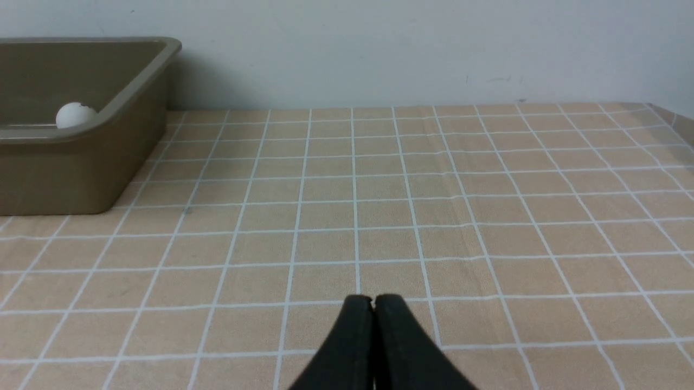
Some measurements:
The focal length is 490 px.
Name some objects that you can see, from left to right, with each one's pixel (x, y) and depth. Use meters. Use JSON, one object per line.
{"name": "brown bin", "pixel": [45, 169], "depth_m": 0.372}
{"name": "white round object", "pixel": [70, 115], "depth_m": 0.494}

